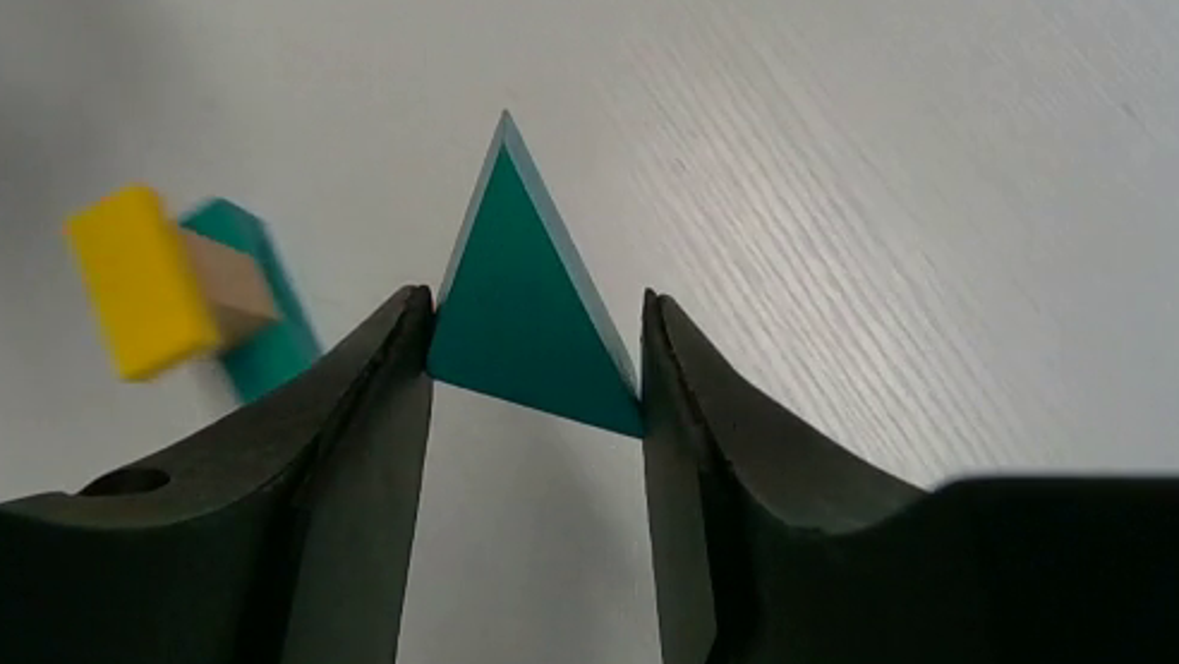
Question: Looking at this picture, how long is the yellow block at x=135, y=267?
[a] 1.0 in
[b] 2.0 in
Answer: b

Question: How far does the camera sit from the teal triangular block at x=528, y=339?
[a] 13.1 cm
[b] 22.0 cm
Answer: a

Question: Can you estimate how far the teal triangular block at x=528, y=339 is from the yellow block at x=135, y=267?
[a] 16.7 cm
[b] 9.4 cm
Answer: a

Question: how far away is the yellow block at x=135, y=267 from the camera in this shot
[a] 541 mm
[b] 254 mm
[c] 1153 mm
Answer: b

